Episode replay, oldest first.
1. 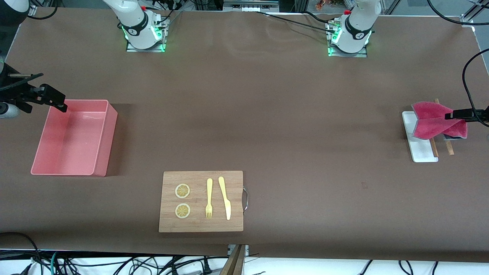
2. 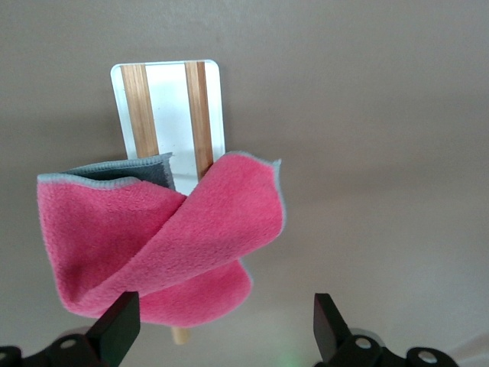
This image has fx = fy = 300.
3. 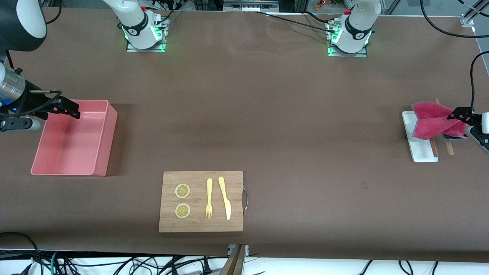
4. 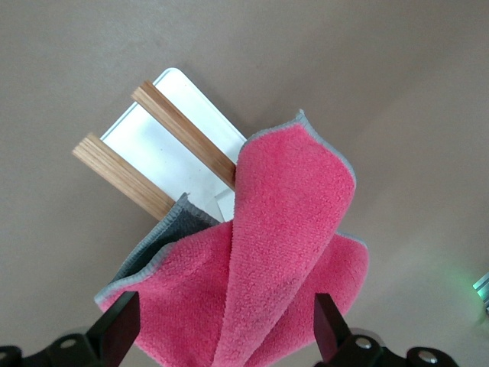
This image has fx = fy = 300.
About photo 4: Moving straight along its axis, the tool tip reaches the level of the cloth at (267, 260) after 8 mm.
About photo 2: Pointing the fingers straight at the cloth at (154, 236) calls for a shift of 52 mm left and 26 mm up.
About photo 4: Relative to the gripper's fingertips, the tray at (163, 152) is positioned 71 mm left, 84 mm up and 132 mm forward.
